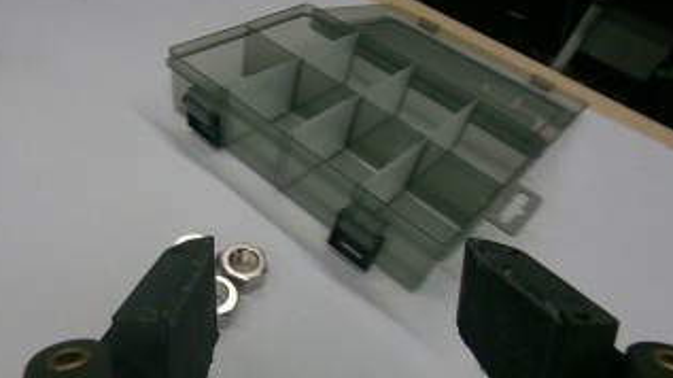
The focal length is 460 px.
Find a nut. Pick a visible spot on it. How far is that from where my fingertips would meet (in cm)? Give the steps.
Where the fingertips would meet: pixel (335, 268), depth ≈ 11.2 cm
Nut: pixel (240, 260), depth ≈ 22.7 cm
Ahead = object depth - fingertip depth = 22.7 - 11.2 = 11.5 cm
Right of the fingertips ≈ -3.7 cm
Down from the fingertips ≈ 0.3 cm
Total distance = √(ahead² + right² + down²) = √(11.5² + (-3.7)² + 0.3²) = 12.1 cm
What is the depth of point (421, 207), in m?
0.279
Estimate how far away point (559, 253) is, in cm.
27.6
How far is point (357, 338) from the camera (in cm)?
21.6
